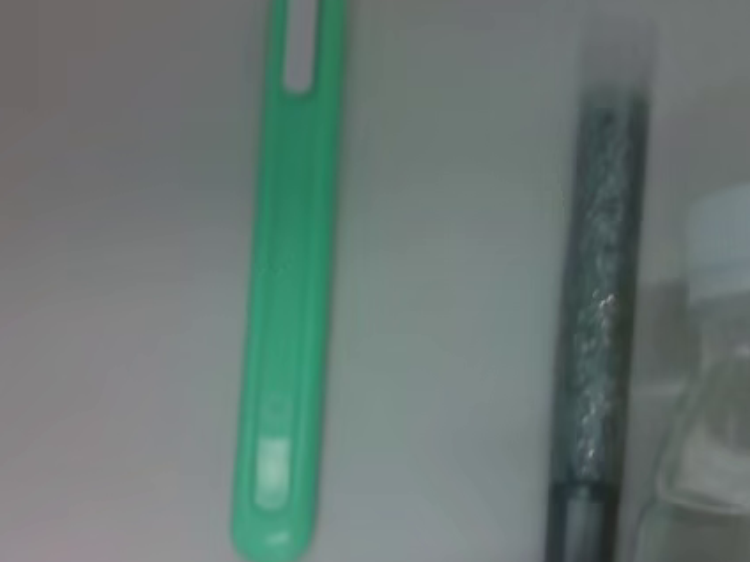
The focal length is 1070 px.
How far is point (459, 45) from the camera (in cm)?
23.3
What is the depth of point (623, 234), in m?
0.22
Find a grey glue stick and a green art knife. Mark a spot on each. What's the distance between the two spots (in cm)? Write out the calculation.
Grey glue stick: pixel (595, 359), depth ~ 21.4 cm
Green art knife: pixel (289, 271), depth ~ 21.6 cm
Difference in the image plane ~ 6.4 cm
Depth difference = 21.6 - 21.4 = 0.2 cm
Total distance = sqrt(difference in the image plane**2 + depth difference**2) = sqrt(6.4**2 + 0.2**2) = 6.4 cm
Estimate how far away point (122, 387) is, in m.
0.21
